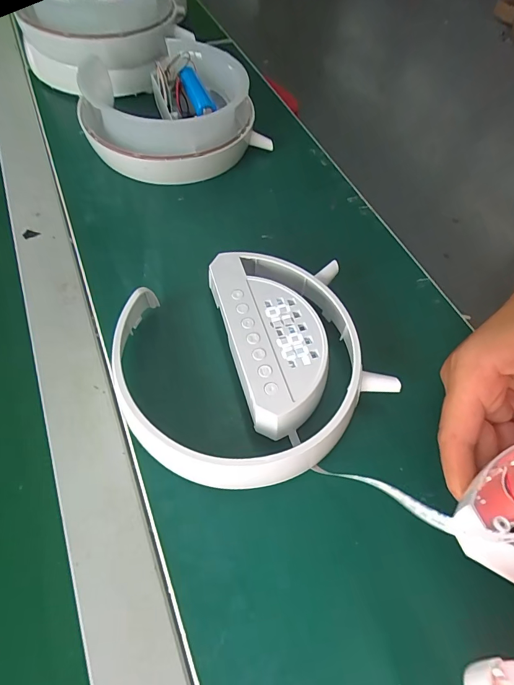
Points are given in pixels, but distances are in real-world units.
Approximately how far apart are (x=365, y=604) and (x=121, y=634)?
117mm

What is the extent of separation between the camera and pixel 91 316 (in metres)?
0.275

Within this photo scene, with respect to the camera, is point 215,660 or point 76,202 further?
point 76,202

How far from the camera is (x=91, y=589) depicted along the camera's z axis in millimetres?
189

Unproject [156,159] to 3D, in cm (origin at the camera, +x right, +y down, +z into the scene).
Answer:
(-8.4, -15.3, 32.7)

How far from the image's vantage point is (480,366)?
201 mm

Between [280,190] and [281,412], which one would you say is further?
[280,190]

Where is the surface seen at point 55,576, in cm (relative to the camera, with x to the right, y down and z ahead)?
(-10.4, 12.1, 20.2)

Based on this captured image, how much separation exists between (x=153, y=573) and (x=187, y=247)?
0.231 m

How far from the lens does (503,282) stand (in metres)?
1.221

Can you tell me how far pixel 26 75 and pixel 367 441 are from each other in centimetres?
53.2

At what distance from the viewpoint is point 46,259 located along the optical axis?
296mm

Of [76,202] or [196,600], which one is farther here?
[76,202]

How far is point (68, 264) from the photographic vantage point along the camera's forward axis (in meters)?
0.293

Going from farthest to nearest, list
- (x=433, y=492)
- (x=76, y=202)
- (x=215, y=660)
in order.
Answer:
(x=76, y=202), (x=433, y=492), (x=215, y=660)

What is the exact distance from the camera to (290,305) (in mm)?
251

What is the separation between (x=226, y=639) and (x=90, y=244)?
0.278m

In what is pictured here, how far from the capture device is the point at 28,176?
1.143 feet

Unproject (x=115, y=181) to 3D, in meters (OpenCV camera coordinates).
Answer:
(-0.130, -0.147, 0.359)

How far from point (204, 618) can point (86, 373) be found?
153 mm

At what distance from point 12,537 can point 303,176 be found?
1.155 feet

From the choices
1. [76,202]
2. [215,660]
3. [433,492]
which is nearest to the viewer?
[215,660]

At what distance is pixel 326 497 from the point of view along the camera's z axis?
21.2 cm
